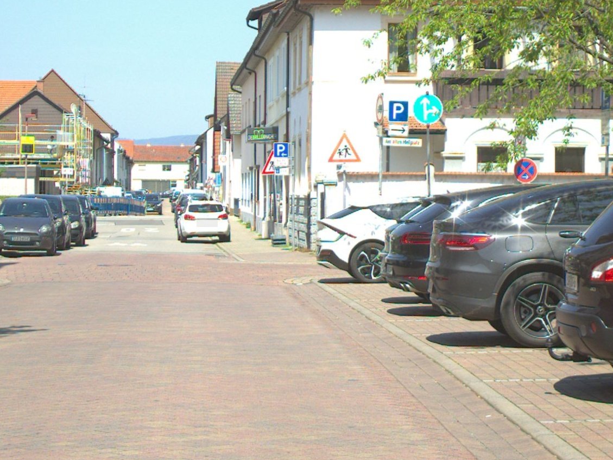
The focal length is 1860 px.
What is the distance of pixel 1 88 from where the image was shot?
2195 inches

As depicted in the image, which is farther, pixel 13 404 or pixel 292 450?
pixel 13 404

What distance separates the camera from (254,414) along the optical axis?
12870 millimetres

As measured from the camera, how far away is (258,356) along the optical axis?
56.1 feet

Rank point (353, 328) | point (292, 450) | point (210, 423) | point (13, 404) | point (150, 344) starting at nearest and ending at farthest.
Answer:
point (292, 450), point (210, 423), point (13, 404), point (150, 344), point (353, 328)

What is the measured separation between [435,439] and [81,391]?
3.25m

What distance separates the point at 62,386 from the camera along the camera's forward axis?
47.8ft

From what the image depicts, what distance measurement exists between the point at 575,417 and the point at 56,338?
765 centimetres

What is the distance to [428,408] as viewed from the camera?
44.6 feet

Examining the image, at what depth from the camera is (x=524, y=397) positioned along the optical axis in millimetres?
14121

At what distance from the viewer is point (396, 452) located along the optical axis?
1134cm

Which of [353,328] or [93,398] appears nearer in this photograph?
[93,398]

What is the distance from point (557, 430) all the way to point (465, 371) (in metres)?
3.70

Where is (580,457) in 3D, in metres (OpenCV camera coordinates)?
(1.65, 1.36, 11.28)

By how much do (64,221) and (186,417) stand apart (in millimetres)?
35488

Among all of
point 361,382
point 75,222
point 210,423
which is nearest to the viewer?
point 210,423

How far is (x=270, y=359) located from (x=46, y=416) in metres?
4.62

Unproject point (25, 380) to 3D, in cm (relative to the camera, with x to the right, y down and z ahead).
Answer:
(-227, 121, 1499)

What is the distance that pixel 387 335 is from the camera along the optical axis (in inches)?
812

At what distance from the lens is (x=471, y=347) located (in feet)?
60.3

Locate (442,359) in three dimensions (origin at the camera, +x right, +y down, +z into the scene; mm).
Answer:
(1267, 1194, 17356)

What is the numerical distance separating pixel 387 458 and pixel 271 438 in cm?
94

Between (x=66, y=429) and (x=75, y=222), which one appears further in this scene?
(x=75, y=222)
